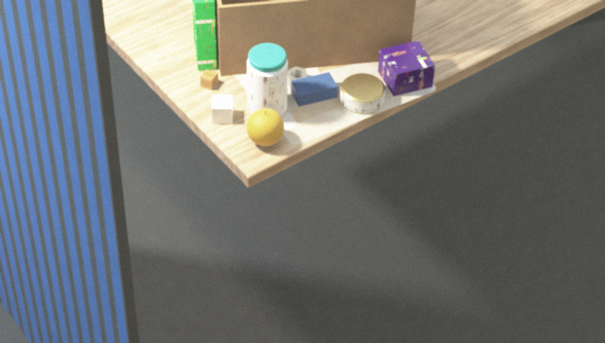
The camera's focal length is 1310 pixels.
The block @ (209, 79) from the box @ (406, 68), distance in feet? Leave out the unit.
1.2
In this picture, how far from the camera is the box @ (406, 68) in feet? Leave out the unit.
8.2
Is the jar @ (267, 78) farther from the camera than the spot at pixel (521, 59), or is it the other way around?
spot at pixel (521, 59)
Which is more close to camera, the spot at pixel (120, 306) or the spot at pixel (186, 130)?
spot at pixel (120, 306)
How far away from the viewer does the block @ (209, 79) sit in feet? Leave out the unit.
8.3
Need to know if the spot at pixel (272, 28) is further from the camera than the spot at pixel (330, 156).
no
